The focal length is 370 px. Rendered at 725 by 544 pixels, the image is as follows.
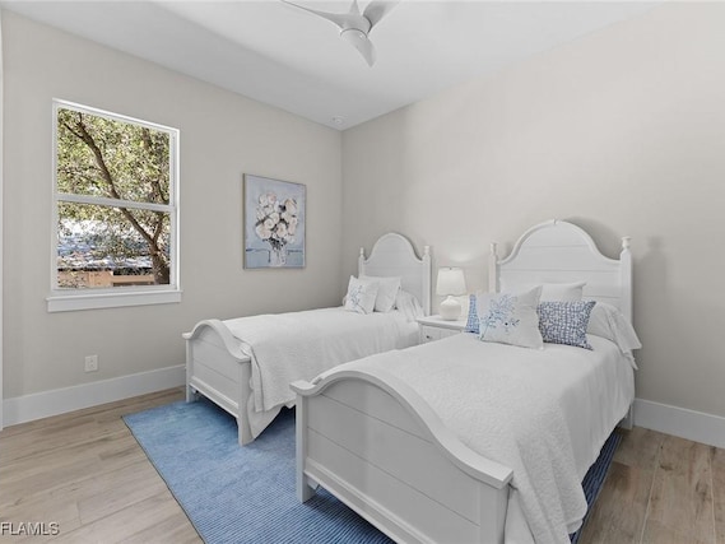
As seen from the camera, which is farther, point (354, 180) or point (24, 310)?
point (354, 180)

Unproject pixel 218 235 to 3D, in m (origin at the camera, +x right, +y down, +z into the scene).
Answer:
(-1.37, -0.35, 3.64)

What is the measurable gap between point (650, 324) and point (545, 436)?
5.84 feet

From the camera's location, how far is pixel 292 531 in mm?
1592

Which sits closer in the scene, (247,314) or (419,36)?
(419,36)

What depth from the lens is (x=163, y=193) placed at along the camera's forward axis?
339 cm

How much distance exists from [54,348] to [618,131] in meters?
4.34

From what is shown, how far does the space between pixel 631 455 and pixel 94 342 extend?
149 inches

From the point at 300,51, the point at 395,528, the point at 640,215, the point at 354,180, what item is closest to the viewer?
the point at 395,528

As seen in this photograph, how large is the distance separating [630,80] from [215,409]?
12.5 feet

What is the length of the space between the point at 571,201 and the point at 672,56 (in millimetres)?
1060

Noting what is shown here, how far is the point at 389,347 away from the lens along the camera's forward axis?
3.15m

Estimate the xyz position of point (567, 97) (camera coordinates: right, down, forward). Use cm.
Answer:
(158, -135, 281)

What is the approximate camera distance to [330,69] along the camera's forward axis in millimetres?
3236

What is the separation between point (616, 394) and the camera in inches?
80.3

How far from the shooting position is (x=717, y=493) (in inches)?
69.2

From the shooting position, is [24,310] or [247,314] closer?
[24,310]

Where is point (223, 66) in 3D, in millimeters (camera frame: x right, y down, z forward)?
(-1178, -1750, 3235)

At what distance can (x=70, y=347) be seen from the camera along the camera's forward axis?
9.44ft

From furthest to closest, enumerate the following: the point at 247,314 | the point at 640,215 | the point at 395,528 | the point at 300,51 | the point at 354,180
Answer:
the point at 354,180
the point at 247,314
the point at 300,51
the point at 640,215
the point at 395,528

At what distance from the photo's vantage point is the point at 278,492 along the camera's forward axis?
1861 millimetres

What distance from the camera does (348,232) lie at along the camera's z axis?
4.66 meters

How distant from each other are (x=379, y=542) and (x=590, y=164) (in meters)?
2.76
